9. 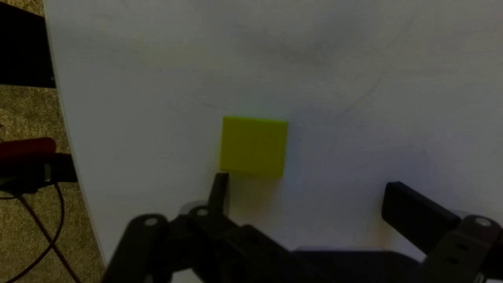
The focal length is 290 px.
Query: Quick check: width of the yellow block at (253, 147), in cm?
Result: roughly 3.3 cm
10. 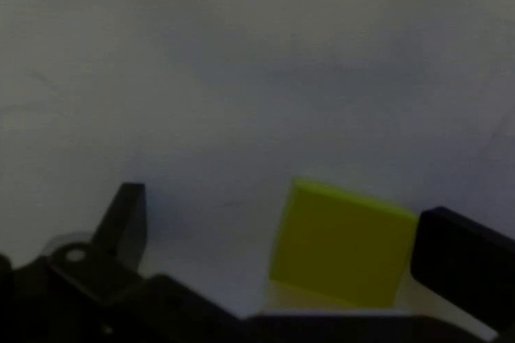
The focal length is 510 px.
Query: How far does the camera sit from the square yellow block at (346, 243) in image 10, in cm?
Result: That's 13.9 cm.
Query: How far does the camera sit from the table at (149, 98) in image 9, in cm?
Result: The table at (149, 98) in image 9 sits about 16.0 cm away.
